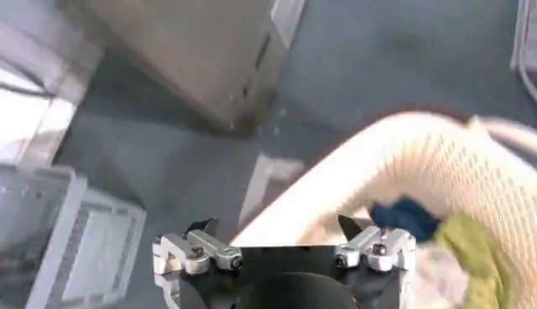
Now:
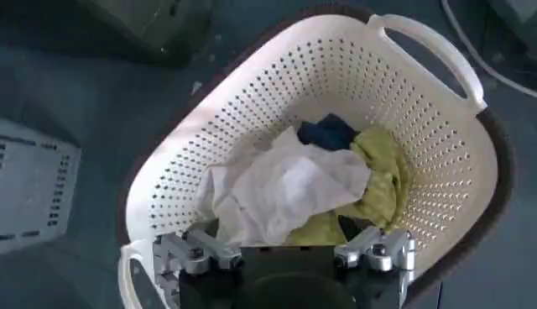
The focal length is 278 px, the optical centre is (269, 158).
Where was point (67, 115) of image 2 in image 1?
[137, 178]
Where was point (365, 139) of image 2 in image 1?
[451, 230]
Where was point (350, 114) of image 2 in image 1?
[428, 198]
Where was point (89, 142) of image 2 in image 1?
[154, 205]
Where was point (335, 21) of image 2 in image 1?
[427, 119]
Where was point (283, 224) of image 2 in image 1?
out of view
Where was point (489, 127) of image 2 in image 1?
out of view
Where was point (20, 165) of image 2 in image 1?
[97, 230]
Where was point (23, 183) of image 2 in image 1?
[98, 247]
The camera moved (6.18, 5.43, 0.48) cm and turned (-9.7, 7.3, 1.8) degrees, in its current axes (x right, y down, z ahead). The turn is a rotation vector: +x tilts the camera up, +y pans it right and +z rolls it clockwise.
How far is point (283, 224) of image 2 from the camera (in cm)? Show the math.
Match in image 1: out of view, so can't triangulate
Depth: about 36.9 cm
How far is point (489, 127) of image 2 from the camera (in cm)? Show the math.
Match in image 1: out of view, so can't triangulate
Depth: about 25.0 cm
